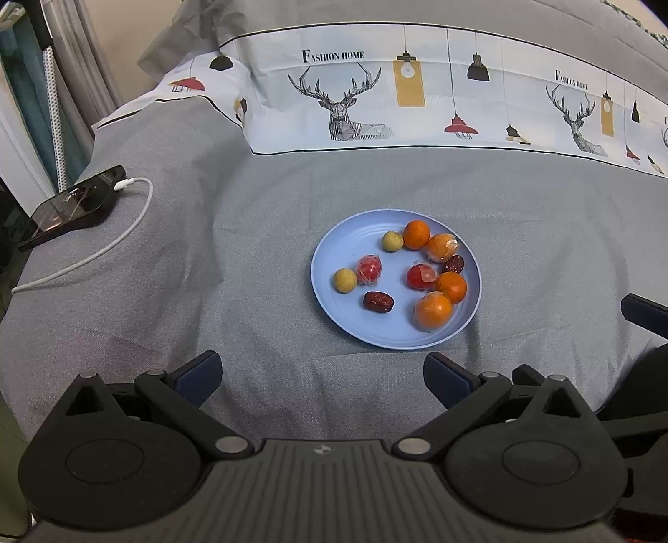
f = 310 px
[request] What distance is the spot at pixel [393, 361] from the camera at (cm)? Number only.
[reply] 30
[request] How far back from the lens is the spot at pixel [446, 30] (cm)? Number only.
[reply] 46
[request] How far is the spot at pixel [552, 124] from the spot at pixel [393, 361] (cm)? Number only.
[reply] 71
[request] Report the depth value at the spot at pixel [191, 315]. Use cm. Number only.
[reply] 30
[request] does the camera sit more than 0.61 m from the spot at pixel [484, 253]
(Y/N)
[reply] N
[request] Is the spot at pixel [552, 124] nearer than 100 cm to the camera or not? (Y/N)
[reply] Y
